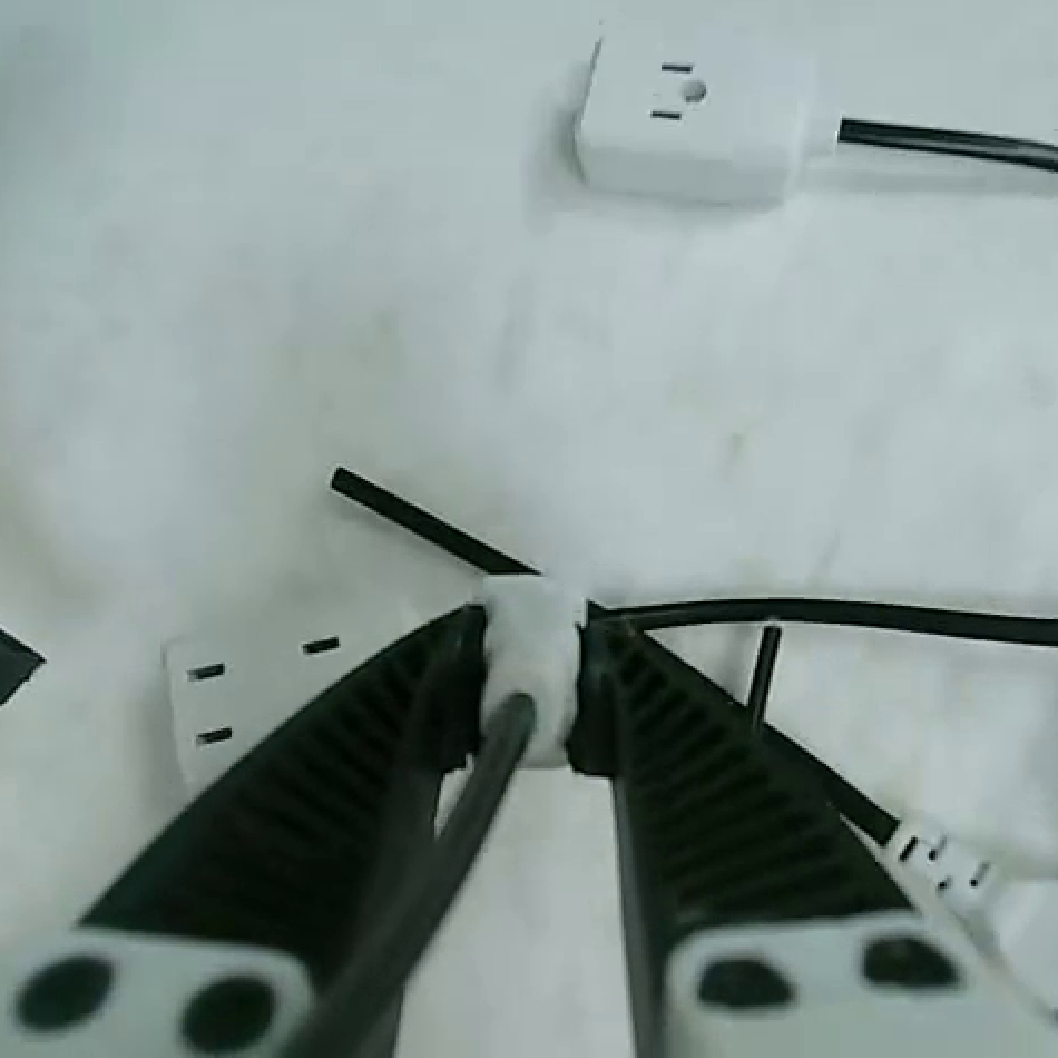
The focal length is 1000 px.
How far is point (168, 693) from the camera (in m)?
0.216
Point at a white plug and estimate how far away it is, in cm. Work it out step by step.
Pixel: (700, 116)
Opposite edges: (585, 104), (837, 132)
Span in pixels = sqrt((837 - 585)**2 + (132 - 104)**2) = 254 px
Actual span ~ 6.1 cm
Distance = focal length * actual span / span in pixels = 1000 * 6.1 / 254 = 24.0 cm
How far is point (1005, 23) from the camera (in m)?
0.249
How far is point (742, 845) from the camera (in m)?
0.092
